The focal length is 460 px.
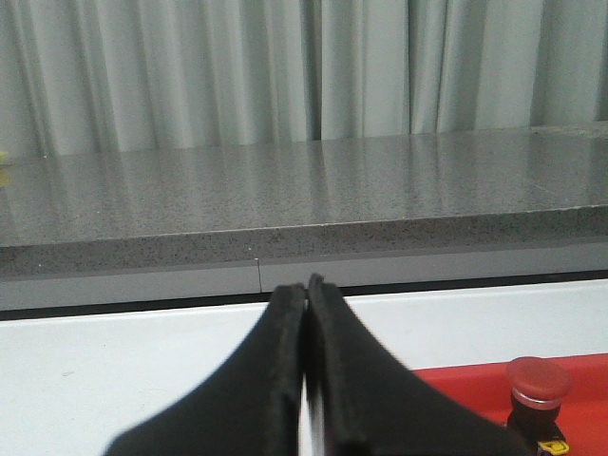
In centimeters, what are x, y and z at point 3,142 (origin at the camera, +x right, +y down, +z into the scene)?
(-65.5, -14.1, 102.0)

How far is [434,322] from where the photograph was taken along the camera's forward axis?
50.8 centimetres

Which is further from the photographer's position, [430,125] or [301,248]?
[430,125]

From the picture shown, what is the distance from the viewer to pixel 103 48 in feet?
3.19

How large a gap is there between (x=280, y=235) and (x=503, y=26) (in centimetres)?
72.9

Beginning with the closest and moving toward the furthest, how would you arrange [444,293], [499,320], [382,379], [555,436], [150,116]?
[382,379], [555,436], [499,320], [444,293], [150,116]

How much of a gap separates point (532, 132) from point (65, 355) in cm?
95.3

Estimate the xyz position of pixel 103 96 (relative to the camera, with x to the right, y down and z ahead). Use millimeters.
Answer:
(-442, -242, 1028)

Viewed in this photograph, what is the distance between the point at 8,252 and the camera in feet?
1.78

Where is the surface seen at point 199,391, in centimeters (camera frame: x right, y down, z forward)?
(-1.5, 2.7, 6.9)

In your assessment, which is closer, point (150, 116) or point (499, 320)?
point (499, 320)

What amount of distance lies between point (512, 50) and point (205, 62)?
0.65 meters

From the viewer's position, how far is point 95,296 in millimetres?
574

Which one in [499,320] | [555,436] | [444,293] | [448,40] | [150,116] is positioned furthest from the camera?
[150,116]

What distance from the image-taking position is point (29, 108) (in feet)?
3.40

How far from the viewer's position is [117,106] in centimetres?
102.7

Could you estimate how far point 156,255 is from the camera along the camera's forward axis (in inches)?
21.66

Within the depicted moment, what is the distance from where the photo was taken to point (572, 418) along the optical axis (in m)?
0.36

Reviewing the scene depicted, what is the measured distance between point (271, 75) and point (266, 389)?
993 millimetres

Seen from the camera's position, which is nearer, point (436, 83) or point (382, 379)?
point (382, 379)

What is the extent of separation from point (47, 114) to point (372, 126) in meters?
0.72

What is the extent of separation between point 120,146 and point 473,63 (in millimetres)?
805

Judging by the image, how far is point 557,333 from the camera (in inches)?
18.61
